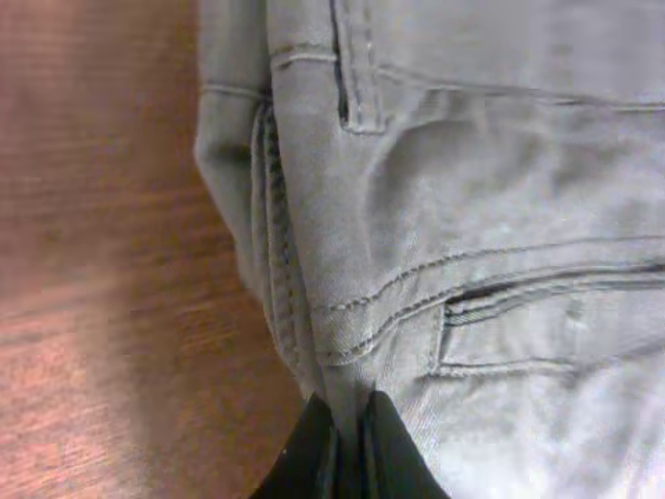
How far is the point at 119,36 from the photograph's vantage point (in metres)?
0.116

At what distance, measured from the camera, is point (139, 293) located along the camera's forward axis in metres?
0.125

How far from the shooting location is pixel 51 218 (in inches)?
4.48

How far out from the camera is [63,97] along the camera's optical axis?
11.2cm

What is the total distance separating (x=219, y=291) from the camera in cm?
13.5

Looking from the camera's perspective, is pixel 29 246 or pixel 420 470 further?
pixel 29 246

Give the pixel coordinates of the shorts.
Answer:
(518,208)

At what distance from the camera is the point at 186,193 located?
0.128 metres

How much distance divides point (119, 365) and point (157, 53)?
85 millimetres

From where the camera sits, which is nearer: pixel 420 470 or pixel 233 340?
pixel 420 470

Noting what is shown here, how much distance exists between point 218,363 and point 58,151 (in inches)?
2.83

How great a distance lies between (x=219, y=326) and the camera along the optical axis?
0.136 meters

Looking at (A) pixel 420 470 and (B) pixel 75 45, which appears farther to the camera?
(B) pixel 75 45

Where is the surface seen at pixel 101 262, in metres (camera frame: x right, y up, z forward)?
(-0.061, -0.003, 0.120)

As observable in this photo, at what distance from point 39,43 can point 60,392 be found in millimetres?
87

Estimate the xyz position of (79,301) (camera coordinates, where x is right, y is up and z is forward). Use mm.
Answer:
(-66, -14, 119)

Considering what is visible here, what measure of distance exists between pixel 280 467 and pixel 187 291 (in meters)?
0.079

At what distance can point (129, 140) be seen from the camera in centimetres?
12.0
